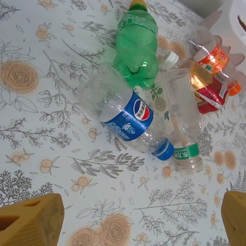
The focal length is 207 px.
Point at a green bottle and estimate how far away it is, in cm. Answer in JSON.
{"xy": [137, 50], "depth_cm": 26.4}
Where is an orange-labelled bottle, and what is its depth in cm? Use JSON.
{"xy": [216, 57], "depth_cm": 38.3}
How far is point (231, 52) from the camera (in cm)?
40.8
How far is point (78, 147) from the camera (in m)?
0.26
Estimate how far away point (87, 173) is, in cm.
25.6
